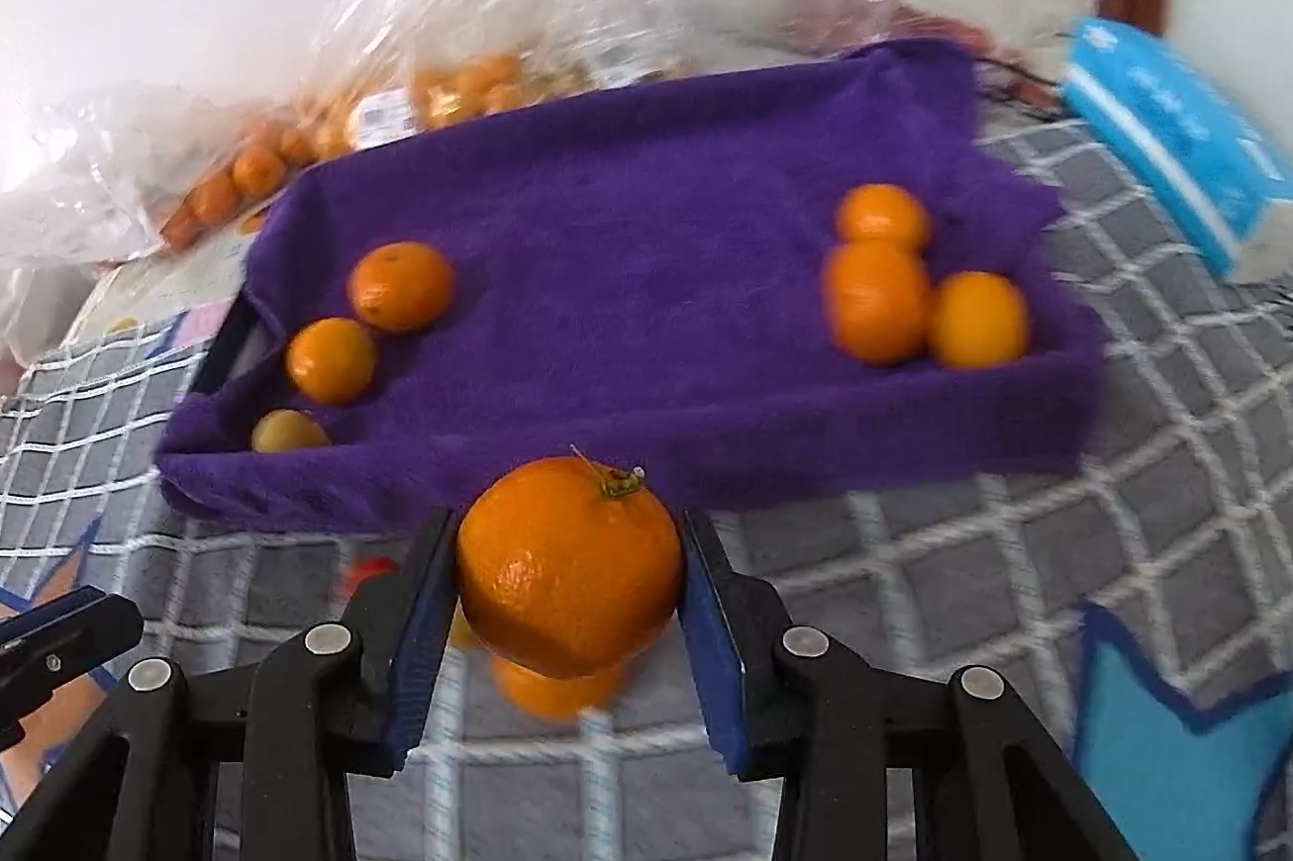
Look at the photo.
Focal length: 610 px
<question>If the robot picked up the large orange seen at (x=568, y=555) and carried it to the purple towel seen at (x=635, y=242), would that object end up farther from the camera or closer to it than where it started? Answer in JSON.</question>
<answer>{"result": "farther"}</answer>
<question>With fingers that open to 20 mm, is the large orange seen at (x=568, y=555) too wide for the gripper to close around it? Answer in JSON.</question>
<answer>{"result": true}</answer>
<question>In the picture, does the path from the large orange seen at (x=568, y=555) to the purple towel seen at (x=635, y=242) go down or up? Answer in JSON.</question>
<answer>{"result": "up"}</answer>
